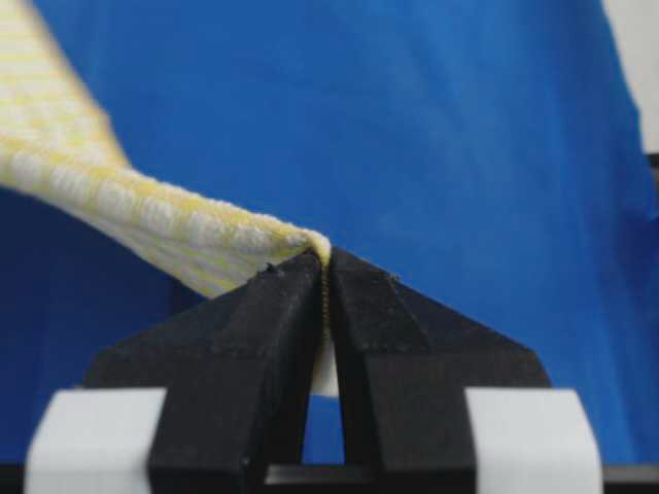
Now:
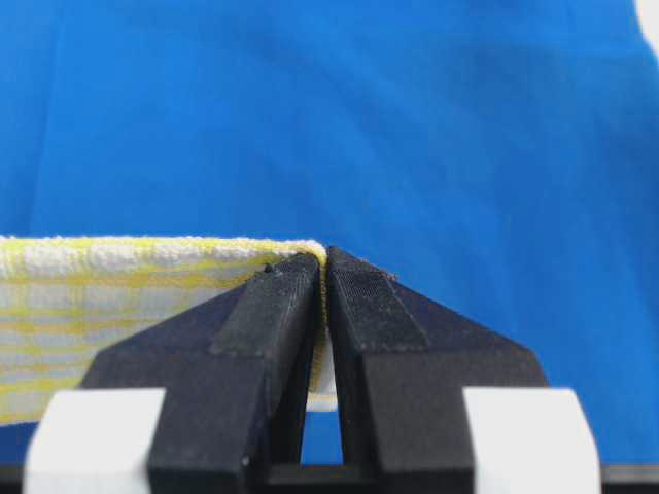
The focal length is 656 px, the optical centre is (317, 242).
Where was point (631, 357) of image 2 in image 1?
[559, 128]
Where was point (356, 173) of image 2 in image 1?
out of view
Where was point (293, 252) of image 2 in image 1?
moved
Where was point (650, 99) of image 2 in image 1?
out of view
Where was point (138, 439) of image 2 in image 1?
on the gripper
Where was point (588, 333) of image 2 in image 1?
[528, 108]
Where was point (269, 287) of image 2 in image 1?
on the gripper
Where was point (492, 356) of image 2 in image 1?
on the gripper
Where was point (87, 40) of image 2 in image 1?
out of view
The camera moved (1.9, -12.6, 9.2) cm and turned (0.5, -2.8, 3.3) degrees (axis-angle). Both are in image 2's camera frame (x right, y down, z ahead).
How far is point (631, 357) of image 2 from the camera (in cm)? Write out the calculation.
Match in image 1: (559, 128)
Lens distortion: small
With the camera's turn undone = (559, 128) rotated by (-0.5, 2.8, -3.3) degrees = (589, 117)
Shift in y = 117 - 357 = -240 px
Pixels from centre = 117 - 242 = -125 px
Depth = (focal length * move down - pixels from centre * move ahead) / shift = (656 * (-12.6) - (-125) * 9.2) / (-240) = (-8265.6 - (-1150)) / (-240) = -7115.6 / (-240) = 29.6 cm
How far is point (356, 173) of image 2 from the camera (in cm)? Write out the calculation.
Match in image 1: out of view, so can't triangulate
Depth by eye ≈ 30.5 cm
